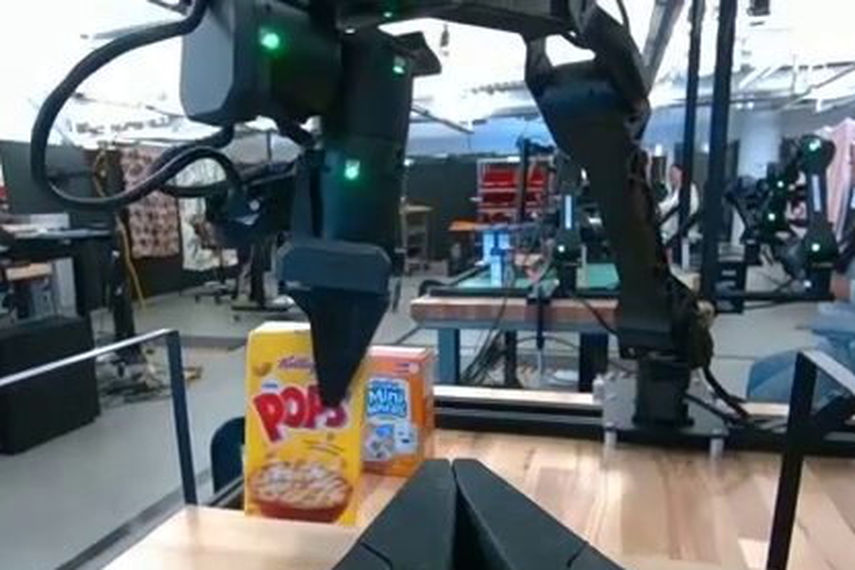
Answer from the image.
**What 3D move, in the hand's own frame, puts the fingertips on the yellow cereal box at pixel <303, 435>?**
2.7 in left, 4.7 in down, 11.0 in forward

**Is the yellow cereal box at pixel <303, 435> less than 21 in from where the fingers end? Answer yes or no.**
yes

